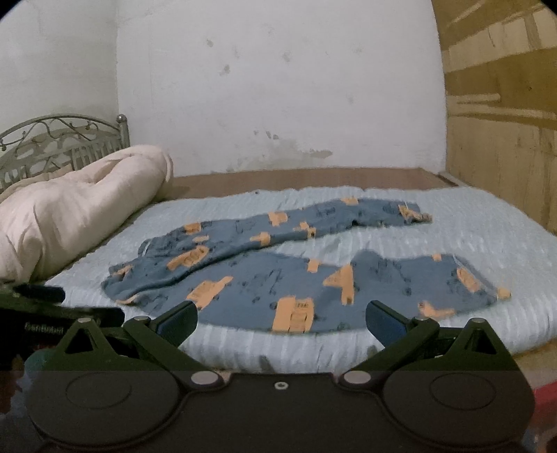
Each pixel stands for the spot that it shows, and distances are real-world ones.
### Judging from the image, how far is the spot at [298, 261] from the spot at [315, 299]?
I get 12.8 centimeters.

### closest to cam between the spot at [358, 161] and the spot at [298, 261]?
The spot at [298, 261] is nearer the lens.

### How far away from the viewer does the spot at [198, 330] sit?
That's 27.1 centimeters.

